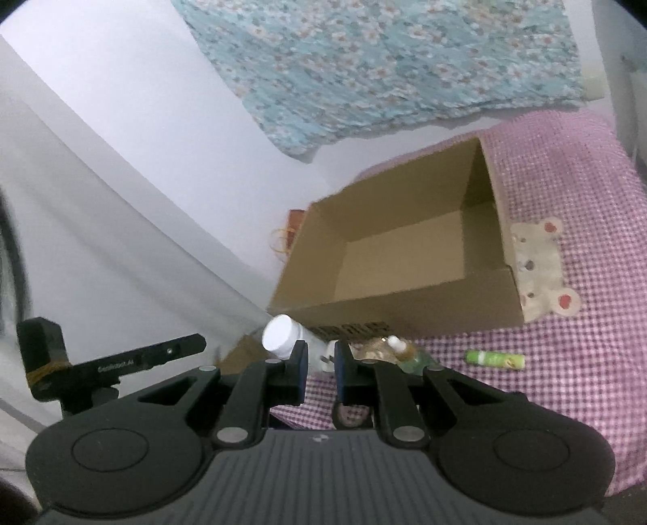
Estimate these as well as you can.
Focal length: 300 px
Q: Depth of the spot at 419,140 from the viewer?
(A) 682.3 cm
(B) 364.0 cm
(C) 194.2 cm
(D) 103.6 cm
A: D
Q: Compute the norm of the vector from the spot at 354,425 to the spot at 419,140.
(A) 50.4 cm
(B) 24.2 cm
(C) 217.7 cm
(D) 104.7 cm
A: D
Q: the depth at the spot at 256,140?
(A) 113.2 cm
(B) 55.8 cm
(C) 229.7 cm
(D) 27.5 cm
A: A
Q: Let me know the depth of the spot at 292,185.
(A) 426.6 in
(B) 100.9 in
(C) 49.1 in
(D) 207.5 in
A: C
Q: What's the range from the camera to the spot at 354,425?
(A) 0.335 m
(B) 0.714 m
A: A
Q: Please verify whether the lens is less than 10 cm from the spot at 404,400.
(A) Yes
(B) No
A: A
